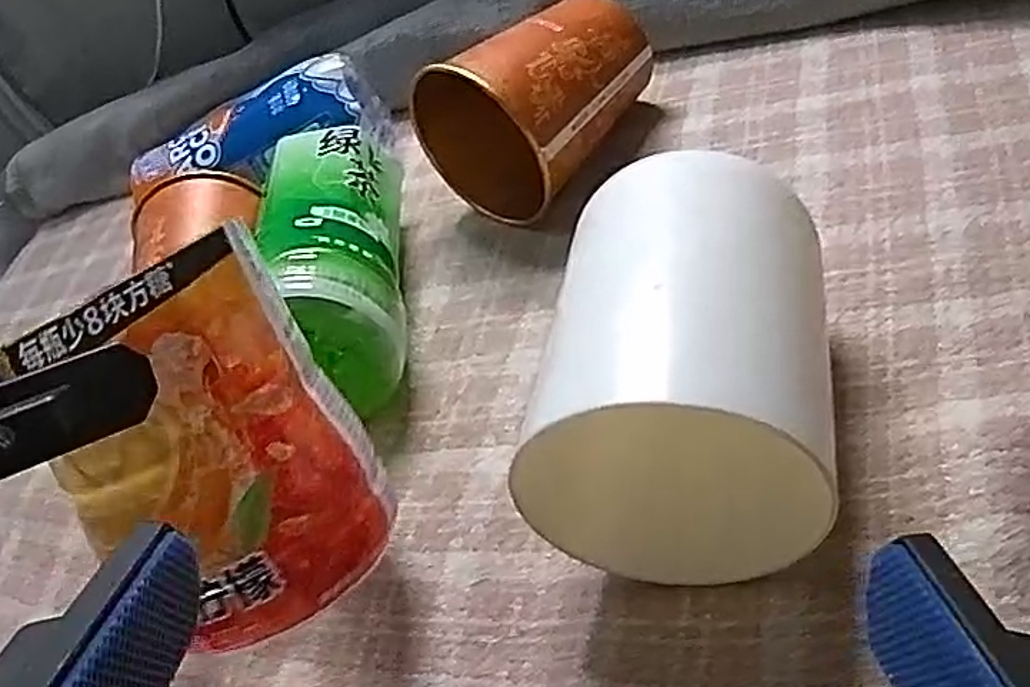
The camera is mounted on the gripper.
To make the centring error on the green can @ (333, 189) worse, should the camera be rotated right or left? Right
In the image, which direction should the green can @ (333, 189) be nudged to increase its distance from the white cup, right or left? Left
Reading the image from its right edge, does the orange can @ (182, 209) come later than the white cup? Yes
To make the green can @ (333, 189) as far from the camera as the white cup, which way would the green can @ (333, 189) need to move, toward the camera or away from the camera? Toward the camera
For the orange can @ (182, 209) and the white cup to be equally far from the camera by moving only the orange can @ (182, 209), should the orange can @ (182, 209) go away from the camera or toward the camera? Toward the camera
